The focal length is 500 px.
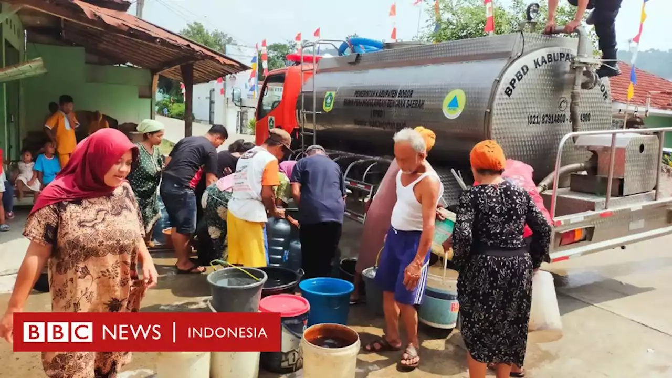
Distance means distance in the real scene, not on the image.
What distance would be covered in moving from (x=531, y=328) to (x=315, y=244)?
195 cm

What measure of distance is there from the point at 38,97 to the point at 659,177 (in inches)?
403

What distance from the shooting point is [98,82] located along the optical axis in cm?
1076

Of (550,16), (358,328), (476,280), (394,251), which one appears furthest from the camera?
(550,16)

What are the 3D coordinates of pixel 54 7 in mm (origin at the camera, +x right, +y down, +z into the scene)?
(-3231, -2085, 5777)

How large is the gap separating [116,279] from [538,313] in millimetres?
2970

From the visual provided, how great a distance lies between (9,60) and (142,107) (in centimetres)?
358

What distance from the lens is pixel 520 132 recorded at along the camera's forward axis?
4.77 meters

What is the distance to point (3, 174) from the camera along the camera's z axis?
265 inches

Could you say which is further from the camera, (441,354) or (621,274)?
(621,274)

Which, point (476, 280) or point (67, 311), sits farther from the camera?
point (476, 280)

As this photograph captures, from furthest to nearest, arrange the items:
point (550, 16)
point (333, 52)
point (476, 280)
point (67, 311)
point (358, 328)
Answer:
point (333, 52)
point (550, 16)
point (358, 328)
point (476, 280)
point (67, 311)

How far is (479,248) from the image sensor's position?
2.88 meters

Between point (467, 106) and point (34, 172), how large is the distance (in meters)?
6.59

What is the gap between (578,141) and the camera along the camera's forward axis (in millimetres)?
4949

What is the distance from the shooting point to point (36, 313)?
239cm

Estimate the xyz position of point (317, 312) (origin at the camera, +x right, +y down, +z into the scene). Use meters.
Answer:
(-0.14, 0.94, 3.84)

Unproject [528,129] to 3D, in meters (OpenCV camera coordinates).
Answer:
(1.84, -0.56, 4.80)

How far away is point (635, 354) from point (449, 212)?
180 centimetres

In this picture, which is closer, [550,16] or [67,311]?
[67,311]

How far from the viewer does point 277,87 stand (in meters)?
8.94

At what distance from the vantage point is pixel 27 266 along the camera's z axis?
218 cm

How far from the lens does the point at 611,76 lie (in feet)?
18.2
